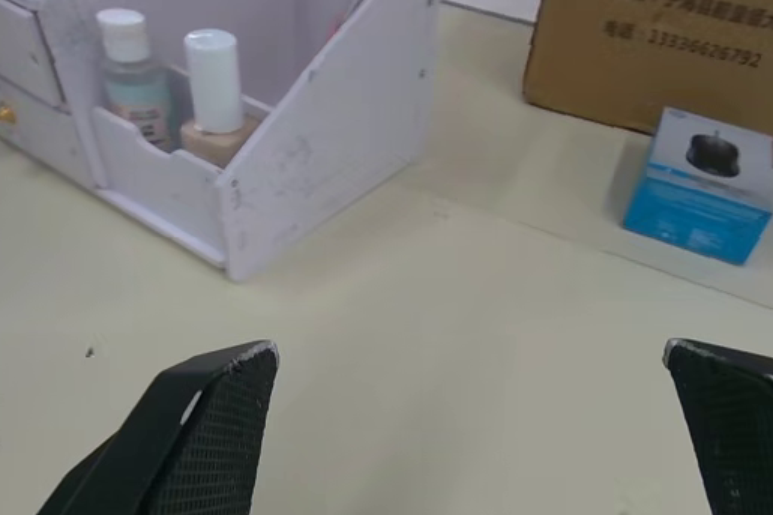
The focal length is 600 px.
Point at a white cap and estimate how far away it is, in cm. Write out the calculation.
Position in the image: (213, 75)
Opposite edges: (209, 28), (220, 133)
Size in pixels = sqrt((220 - 209)^2 + (133 - 28)^2) = 106 px
Actual size ≈ 4.8 cm
Distance from the camera = focal length * actual size / size in pixels = 600 * 4.8 / 106 = 27.2 cm
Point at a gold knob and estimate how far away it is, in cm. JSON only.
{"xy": [3, 114], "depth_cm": 35.1}
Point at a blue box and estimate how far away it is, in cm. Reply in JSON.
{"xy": [707, 195], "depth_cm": 36.7}
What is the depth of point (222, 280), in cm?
32.2
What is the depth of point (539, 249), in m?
0.379
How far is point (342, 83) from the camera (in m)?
0.323
